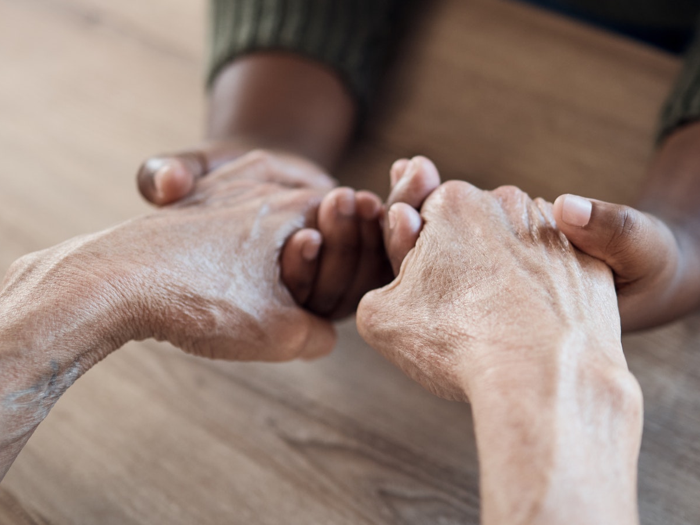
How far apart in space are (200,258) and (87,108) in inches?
11.6

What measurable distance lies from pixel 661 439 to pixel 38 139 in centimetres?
58

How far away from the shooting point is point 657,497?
474 millimetres

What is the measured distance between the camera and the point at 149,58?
2.56 ft

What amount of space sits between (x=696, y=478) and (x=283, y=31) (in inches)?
18.5

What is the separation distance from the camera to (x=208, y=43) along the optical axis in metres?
0.72

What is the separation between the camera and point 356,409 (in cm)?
54

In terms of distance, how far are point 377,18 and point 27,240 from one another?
35 cm

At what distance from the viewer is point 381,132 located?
71 centimetres

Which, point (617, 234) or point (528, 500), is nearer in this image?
point (528, 500)

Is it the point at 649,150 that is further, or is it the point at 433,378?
the point at 649,150

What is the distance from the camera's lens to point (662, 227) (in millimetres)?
459

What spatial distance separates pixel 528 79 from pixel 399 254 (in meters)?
0.28

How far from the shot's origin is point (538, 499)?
328 mm

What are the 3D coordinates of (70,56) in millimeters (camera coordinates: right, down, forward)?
(-268, -199, 795)

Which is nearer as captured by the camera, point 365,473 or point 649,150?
point 365,473

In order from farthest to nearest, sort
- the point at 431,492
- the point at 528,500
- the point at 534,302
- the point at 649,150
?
the point at 649,150, the point at 431,492, the point at 534,302, the point at 528,500

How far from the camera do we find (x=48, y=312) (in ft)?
1.51

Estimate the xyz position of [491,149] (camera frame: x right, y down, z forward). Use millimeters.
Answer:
(120, -96, 666)

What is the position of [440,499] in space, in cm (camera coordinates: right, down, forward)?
(6, 15, 49)

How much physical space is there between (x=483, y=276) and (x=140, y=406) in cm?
26

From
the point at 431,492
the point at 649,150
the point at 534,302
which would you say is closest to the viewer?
the point at 534,302

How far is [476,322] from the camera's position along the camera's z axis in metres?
0.43
